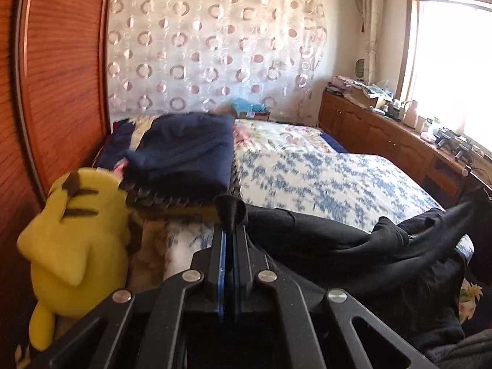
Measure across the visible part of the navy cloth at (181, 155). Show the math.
Actual size: about 15.8 cm
Endpoints: (126, 151), (232, 159)
Apparent size = sqrt((232 - 126)^2 + (159 - 151)^2) = 106 px
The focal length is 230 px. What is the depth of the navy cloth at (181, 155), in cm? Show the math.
Distance = focal length * actual size / apparent size = 230 * 15.8 / 106 = 34.3 cm
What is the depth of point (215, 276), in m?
0.075
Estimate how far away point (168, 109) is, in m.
2.102
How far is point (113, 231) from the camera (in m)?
0.435
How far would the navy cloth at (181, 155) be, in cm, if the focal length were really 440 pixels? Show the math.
Distance = focal length * actual size / apparent size = 440 * 15.8 / 106 = 65.6 cm
